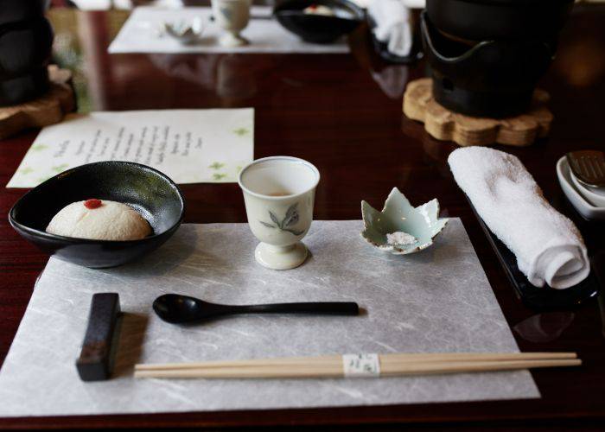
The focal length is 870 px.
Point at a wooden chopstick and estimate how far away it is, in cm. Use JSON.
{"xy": [335, 366], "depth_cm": 48.3}
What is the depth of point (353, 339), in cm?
50.7
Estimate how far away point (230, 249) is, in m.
0.573
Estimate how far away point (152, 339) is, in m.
0.505
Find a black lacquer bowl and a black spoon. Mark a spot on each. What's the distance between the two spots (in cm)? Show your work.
Black lacquer bowl: at (100, 187), depth ≈ 59.1 cm
Black spoon: at (210, 311), depth ≈ 51.7 cm
Difference across the image ≈ 11.2 cm
Depth difference = 59.1 - 51.7 = 7.4 cm
Straight-line distance = sqrt(difference across the image^2 + depth difference^2) = sqrt(11.2^2 + 7.4^2) = 13.4 cm
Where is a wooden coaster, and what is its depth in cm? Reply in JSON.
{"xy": [473, 124], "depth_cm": 70.0}
